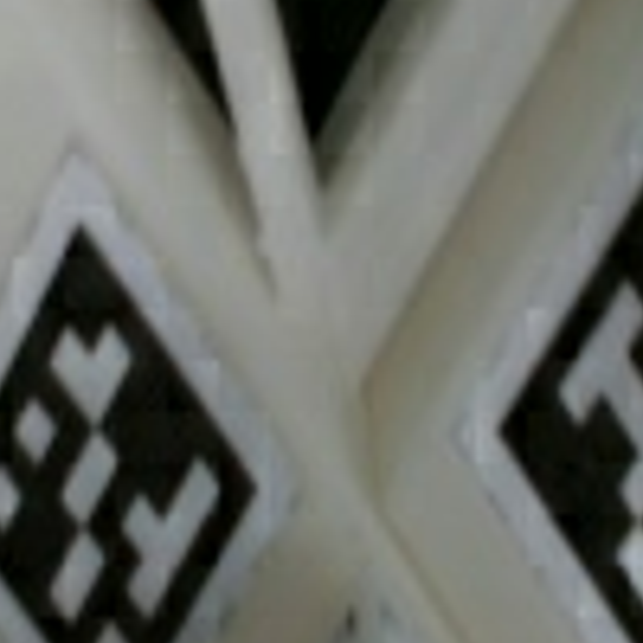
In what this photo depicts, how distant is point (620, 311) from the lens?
3.31 inches

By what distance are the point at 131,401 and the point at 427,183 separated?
28mm

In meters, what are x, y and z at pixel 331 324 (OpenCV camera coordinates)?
(0.001, 0.000, 0.092)

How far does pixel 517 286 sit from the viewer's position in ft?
0.274

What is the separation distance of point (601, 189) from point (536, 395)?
11mm

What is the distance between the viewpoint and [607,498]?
0.087 metres

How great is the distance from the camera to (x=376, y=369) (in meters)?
0.092

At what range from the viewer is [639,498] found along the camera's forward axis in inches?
3.42

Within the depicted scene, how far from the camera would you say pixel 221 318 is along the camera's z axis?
84 millimetres

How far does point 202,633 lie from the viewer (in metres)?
0.088

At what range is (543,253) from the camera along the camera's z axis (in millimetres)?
83

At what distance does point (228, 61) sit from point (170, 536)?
0.024 metres

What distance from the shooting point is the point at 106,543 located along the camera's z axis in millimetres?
87

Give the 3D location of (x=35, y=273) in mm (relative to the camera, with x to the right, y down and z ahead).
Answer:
(-23, -2, 82)

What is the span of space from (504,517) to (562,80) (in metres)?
0.021

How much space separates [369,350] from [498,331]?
1.3cm

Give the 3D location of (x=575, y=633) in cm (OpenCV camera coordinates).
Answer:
(2.2, 1.5, 8.9)

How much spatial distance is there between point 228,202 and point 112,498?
1.8cm
